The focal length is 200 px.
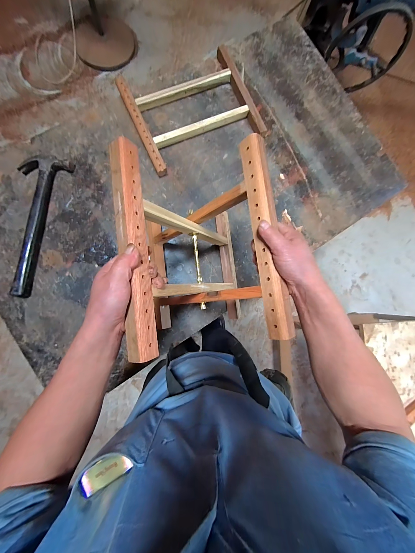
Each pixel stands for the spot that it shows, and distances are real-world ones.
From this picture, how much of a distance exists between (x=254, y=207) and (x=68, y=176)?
1.944ft

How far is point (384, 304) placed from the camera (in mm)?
1392

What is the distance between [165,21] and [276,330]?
2.20 metres

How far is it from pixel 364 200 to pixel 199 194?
22.50 inches

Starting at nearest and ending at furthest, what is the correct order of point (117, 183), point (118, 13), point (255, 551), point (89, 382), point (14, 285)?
1. point (255, 551)
2. point (89, 382)
3. point (117, 183)
4. point (14, 285)
5. point (118, 13)

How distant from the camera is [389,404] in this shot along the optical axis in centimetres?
26.4

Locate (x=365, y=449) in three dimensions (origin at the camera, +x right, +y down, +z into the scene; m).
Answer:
(0.195, 0.213, 0.247)

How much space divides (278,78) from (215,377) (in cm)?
96.2

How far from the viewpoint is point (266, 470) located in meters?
0.20

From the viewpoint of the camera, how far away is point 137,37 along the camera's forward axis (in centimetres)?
136.7

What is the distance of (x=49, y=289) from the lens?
568mm

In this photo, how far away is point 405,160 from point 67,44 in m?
2.47

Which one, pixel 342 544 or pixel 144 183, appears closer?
pixel 342 544

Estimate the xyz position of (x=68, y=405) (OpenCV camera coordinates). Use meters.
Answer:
(-0.179, 0.167, 0.259)

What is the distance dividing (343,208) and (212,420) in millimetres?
744

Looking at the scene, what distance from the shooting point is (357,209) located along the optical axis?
26.94 inches

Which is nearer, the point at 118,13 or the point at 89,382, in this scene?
the point at 89,382

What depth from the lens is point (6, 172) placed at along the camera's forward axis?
1.912 feet

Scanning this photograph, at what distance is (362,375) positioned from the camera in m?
0.27

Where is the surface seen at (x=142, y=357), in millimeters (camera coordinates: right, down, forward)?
(-88, 110, 273)

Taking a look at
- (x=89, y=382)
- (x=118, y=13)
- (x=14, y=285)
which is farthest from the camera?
(x=118, y=13)

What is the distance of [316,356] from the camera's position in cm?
31.2
